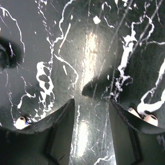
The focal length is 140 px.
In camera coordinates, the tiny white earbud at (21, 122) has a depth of 21.0 centimetres.
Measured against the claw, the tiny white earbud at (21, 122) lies left.
